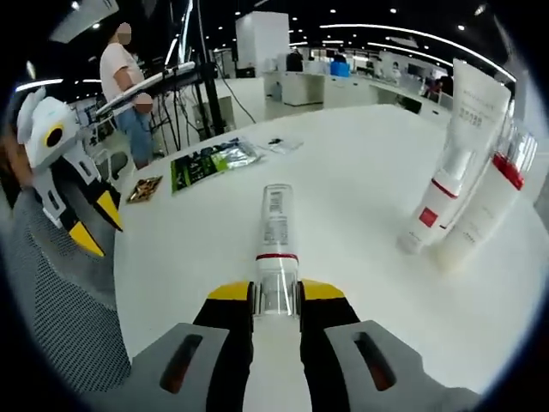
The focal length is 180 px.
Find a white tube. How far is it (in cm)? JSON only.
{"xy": [277, 259], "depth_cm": 11.3}
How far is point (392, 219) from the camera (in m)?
0.181
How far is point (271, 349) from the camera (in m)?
0.099
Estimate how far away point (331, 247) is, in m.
0.163
